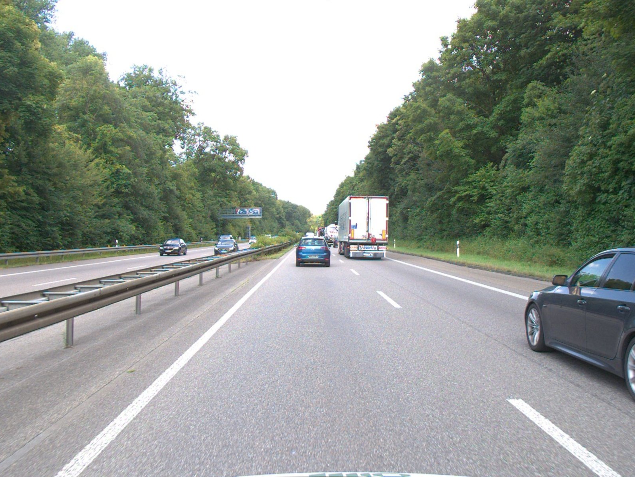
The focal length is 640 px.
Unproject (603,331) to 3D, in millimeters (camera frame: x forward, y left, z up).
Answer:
(6820, -3062, -944)

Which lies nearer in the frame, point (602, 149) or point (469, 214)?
point (602, 149)

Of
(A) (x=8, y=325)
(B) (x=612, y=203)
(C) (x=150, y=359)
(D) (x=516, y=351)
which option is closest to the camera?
(A) (x=8, y=325)

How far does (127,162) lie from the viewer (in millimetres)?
65200

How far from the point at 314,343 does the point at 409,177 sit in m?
65.7

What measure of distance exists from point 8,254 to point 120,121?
1336 inches

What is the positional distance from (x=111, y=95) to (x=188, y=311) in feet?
182

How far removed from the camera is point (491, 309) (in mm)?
13568

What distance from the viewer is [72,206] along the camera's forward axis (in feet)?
152

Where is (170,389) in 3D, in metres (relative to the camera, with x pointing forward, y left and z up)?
(6.39, 1.46, -1.43)

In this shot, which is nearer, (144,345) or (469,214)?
(144,345)

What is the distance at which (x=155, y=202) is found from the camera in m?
71.7

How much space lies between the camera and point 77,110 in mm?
61651

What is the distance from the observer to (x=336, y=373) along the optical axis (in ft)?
23.6

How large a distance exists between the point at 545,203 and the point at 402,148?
47.1m

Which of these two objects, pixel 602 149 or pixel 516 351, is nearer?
pixel 516 351

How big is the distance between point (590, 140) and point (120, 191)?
4451 centimetres

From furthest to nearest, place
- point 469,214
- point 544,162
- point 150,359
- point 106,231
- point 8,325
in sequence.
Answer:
point 106,231, point 469,214, point 544,162, point 150,359, point 8,325

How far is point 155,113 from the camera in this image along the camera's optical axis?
7977 cm

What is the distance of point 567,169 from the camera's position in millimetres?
26056

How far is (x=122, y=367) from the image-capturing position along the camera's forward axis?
755 cm

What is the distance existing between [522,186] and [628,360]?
32.1 meters

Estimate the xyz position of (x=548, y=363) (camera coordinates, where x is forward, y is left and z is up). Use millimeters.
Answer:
(7786, -2820, -1455)
